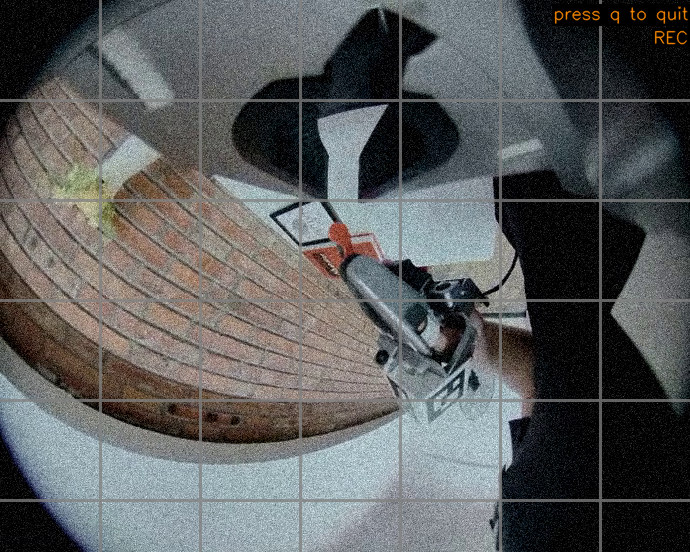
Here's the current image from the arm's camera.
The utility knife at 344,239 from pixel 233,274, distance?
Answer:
approx. 16.9 inches
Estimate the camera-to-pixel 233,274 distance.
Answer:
approx. 16.7 inches
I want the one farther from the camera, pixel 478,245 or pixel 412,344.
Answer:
pixel 478,245
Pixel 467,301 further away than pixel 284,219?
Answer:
no
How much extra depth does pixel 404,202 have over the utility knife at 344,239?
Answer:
approx. 7.0 inches
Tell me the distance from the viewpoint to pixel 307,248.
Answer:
approx. 20.9 inches
